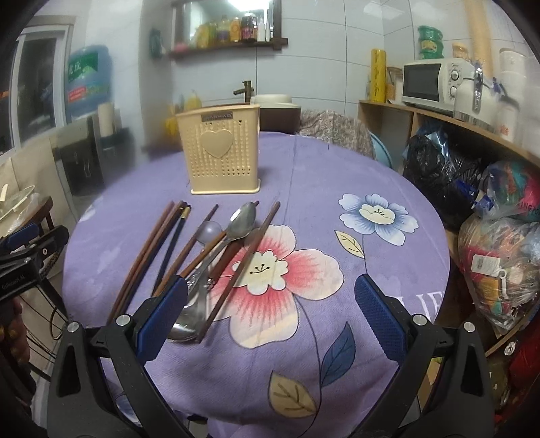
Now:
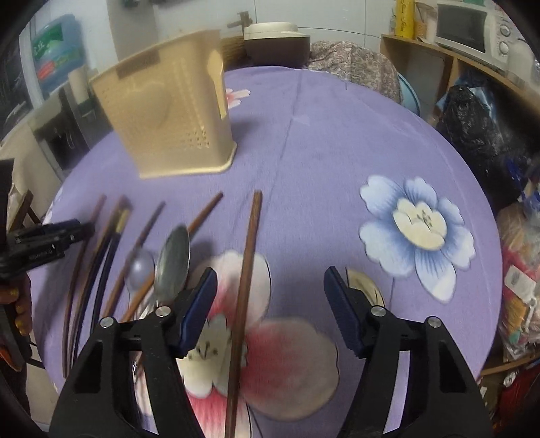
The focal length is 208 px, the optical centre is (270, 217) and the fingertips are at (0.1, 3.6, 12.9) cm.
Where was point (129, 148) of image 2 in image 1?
[193, 169]
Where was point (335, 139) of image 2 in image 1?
[322, 178]
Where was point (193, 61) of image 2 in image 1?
[252, 123]
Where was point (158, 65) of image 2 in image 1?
[230, 120]
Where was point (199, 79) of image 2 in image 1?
[253, 134]
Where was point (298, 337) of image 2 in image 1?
[315, 257]
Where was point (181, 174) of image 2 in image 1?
[225, 193]
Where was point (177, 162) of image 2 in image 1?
[225, 184]
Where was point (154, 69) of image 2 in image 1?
[227, 122]
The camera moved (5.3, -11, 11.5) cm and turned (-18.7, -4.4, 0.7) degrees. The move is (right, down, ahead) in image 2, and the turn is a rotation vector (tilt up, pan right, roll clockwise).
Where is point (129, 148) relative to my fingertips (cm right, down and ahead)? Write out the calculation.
Same point in image 1: (193, 169)
Lens distortion: too large to triangulate
Depth ≈ 19.9 cm
Right of the camera ≈ -17.0 cm
Down from the camera ≈ -8.4 cm
Offset = (right, down, depth) - fingertips = (-17.0, -8.4, 19.9) - (0.1, 3.6, 12.9) = (-17.1, -12.0, 7.0) cm
Between the fingers? no
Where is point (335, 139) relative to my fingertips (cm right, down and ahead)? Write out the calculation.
Same point in image 1: (322, 178)
Lens distortion: too large to triangulate
Depth ≈ 25.0 cm
Right of the camera ≈ 8.5 cm
Down from the camera ≈ -10.2 cm
Offset = (right, down, depth) - fingertips = (8.5, -10.2, 25.0) - (0.1, 3.6, 12.9) = (8.4, -13.8, 12.1) cm
Between the fingers? no
